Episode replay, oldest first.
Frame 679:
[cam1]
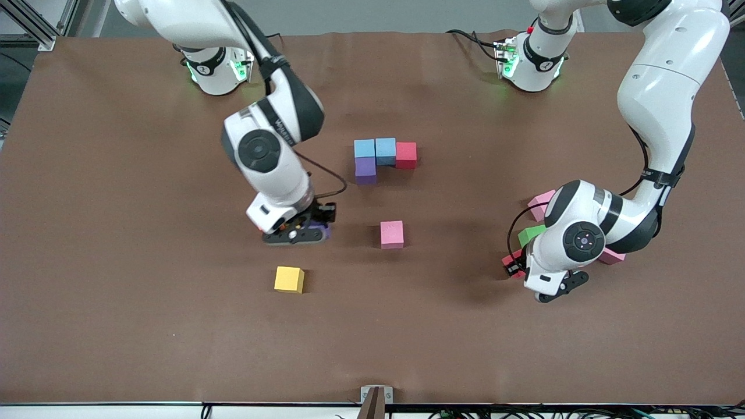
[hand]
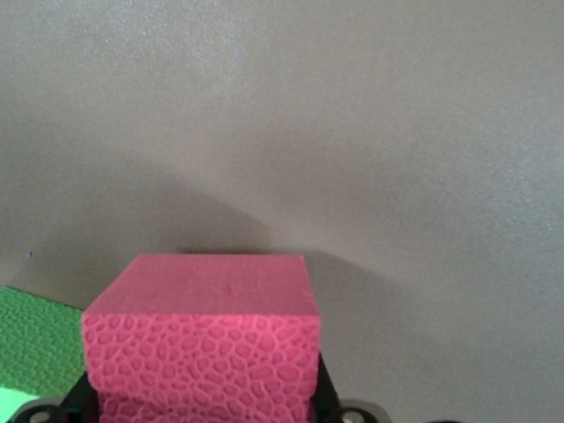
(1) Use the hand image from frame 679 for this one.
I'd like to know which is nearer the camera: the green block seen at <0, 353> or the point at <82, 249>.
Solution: The green block seen at <0, 353>.
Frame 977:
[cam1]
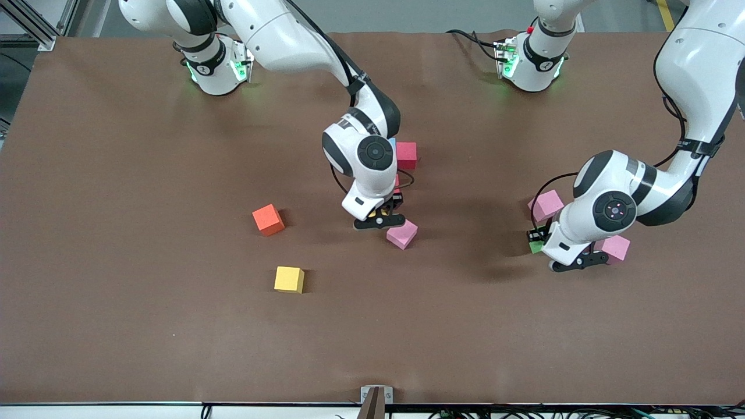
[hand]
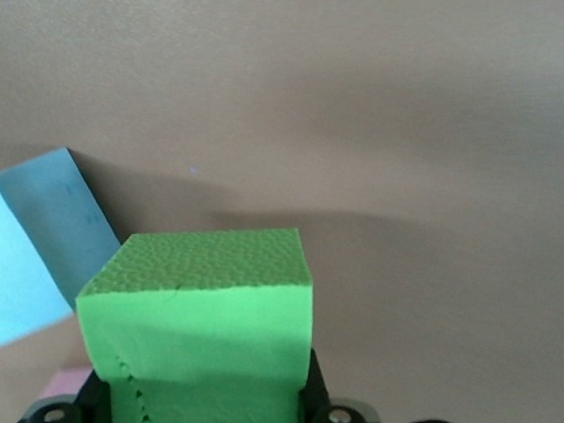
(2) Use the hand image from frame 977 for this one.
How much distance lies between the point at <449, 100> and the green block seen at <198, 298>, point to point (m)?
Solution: 0.144 m.
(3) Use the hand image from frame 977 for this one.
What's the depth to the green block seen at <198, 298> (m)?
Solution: 0.122 m.
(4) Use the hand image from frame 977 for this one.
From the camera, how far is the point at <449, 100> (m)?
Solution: 0.211 m.
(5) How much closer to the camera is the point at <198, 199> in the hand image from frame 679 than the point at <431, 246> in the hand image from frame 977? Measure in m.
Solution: 0.031 m.
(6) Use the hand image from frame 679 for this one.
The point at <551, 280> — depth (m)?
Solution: 0.205 m.
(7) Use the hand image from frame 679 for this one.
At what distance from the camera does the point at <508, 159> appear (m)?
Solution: 0.194 m.
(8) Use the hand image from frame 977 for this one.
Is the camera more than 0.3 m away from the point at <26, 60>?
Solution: Nope.
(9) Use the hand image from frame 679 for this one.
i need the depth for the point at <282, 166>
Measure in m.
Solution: 0.197 m.
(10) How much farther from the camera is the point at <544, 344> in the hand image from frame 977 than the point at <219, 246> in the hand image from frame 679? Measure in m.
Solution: 0.039 m.
